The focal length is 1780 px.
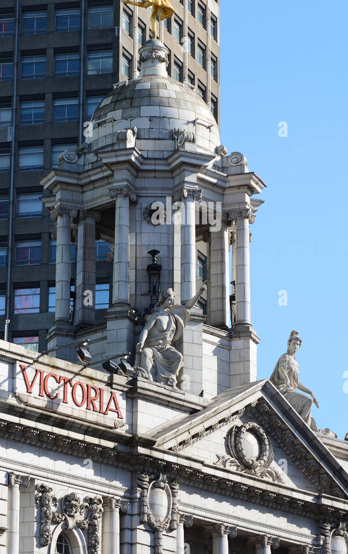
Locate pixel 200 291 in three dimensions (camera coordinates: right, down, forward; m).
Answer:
(1.14, 0.63, 77.21)

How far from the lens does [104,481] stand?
6629 cm

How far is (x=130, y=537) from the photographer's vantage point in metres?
66.4

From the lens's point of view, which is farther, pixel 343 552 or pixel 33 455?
pixel 343 552

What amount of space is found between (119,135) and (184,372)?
38.5ft

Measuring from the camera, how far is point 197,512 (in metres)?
69.1

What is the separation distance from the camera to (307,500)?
73834mm

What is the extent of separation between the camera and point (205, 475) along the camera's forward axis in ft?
226

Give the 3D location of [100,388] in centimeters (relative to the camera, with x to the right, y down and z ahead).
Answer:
(-276, 421, 6730)

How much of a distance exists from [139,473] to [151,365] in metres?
6.39

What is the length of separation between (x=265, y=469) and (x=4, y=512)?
1463cm

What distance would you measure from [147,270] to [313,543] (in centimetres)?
1412

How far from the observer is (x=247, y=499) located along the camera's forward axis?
71.5 meters

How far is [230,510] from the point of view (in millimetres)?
70730

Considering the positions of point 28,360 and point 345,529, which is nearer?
point 28,360

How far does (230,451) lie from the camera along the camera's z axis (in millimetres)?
71314

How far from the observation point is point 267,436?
73358mm

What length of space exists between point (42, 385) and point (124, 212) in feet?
49.5

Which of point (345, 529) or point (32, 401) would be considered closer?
point (32, 401)

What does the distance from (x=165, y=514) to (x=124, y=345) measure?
33.1ft

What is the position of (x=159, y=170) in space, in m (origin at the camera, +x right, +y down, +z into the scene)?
(-0.66, -4.79, 79.62)
